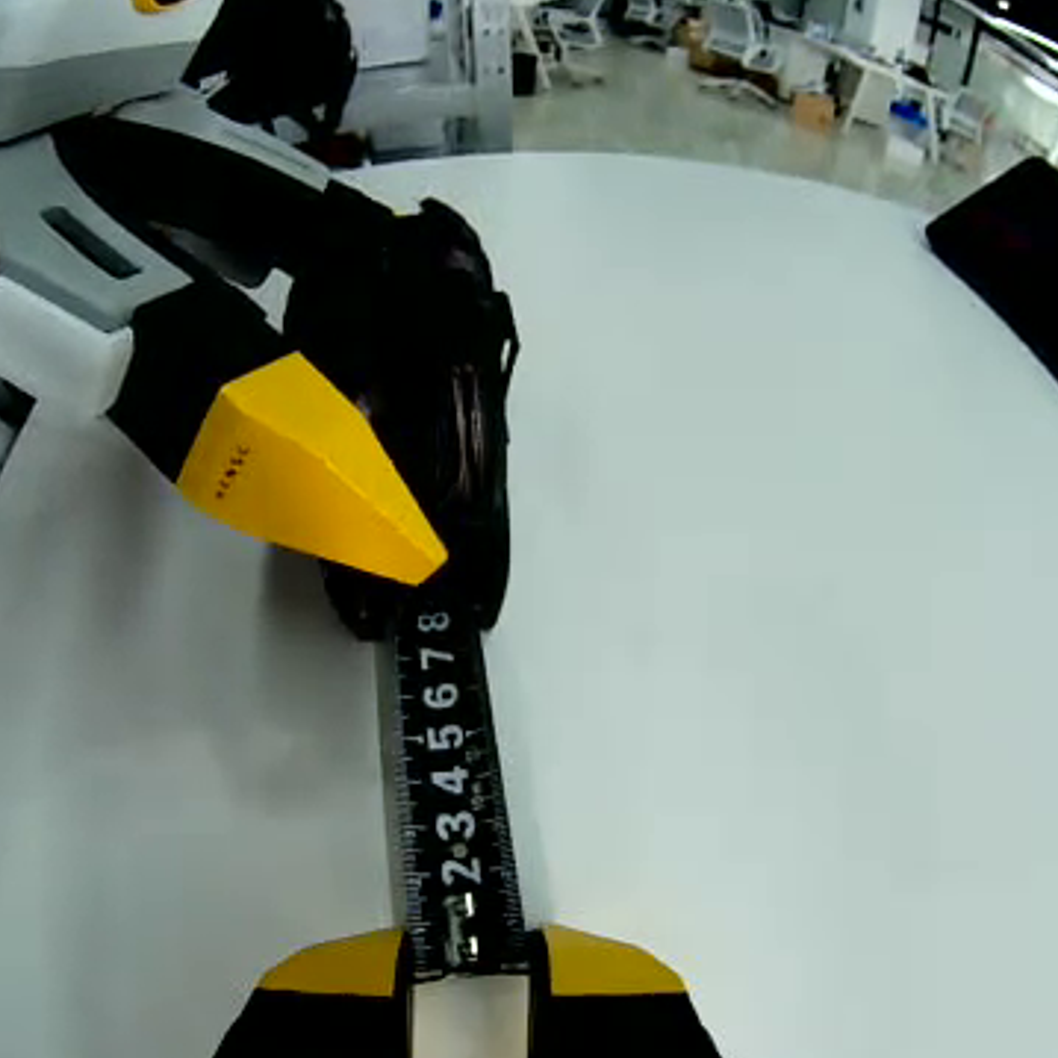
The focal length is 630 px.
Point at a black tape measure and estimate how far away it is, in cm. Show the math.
Pixel: (455, 859)
Opposite edges: (391, 798), (502, 784)
Apparent span = sqrt((502 - 391)**2 + (798 - 784)**2) = 112 px
Physical span ~ 2.2 cm
Depth = focal length * physical span / apparent span = 630 * 2.2 / 112 = 12.4 cm
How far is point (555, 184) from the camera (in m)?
0.32
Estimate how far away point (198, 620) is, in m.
0.17
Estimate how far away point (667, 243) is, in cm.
27.0
